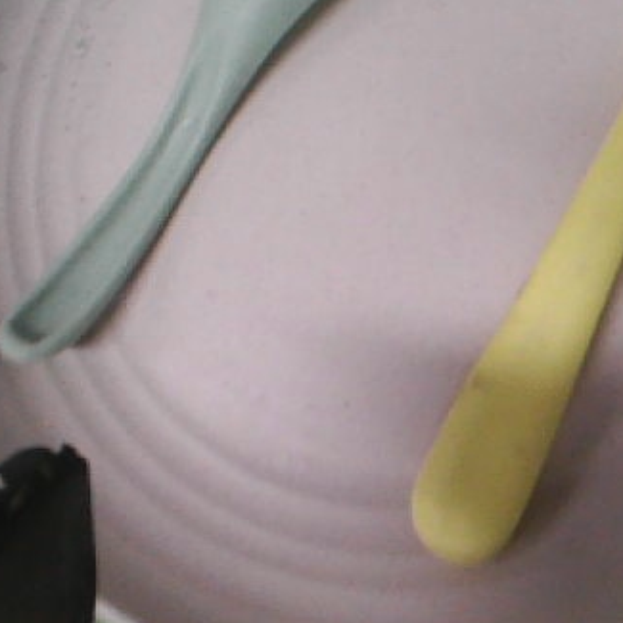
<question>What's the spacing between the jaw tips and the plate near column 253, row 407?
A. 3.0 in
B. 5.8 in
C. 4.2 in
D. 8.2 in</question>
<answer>C</answer>
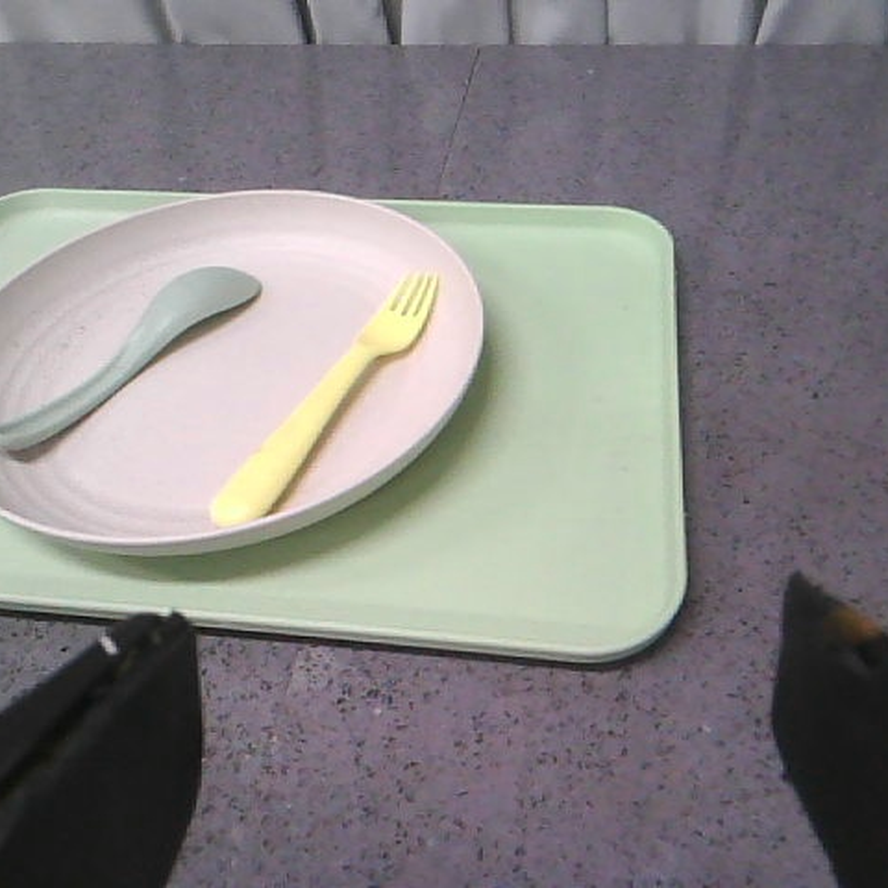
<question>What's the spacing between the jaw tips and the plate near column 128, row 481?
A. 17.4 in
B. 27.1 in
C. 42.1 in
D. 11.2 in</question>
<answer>D</answer>
